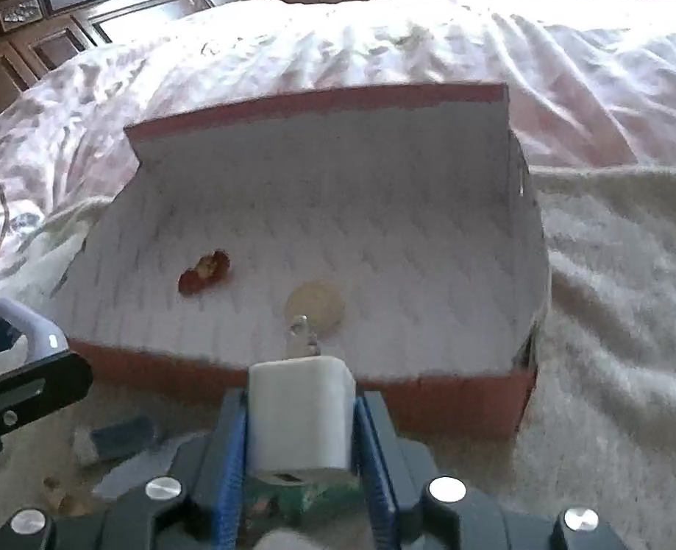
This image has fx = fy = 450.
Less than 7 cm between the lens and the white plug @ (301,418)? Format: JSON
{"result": false}
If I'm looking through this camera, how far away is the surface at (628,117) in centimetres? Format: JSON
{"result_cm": 31.5}
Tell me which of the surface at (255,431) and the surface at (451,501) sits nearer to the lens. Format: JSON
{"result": "surface at (451,501)"}
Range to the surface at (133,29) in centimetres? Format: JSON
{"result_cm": 127.2}
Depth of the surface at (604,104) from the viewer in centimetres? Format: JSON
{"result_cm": 32.9}
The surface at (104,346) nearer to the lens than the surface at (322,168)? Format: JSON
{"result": true}
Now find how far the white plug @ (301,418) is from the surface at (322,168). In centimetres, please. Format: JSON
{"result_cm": 22.7}
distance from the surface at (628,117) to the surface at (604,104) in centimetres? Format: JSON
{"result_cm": 2.5}
